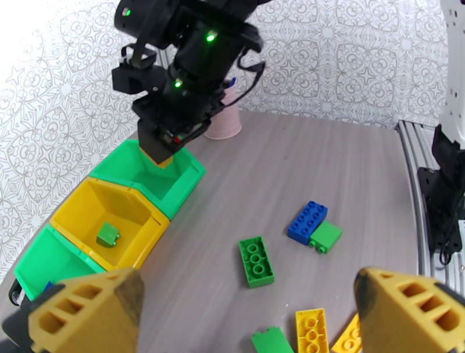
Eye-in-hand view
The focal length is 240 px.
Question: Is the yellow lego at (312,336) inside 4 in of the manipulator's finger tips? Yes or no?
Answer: No.

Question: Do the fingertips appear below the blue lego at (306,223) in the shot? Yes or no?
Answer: Yes.

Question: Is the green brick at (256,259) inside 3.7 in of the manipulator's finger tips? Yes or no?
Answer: No.

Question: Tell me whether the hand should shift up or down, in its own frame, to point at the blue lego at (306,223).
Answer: Down.

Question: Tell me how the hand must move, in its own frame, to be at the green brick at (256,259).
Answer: Right: 0.5 in; down: 6.0 in; forward: 5.9 in.

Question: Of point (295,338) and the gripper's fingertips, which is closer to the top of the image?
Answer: The gripper's fingertips.

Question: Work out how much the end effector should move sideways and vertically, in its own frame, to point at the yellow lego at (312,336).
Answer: Right: 2.8 in; down: 6.7 in.

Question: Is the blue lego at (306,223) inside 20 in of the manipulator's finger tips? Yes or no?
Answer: Yes.

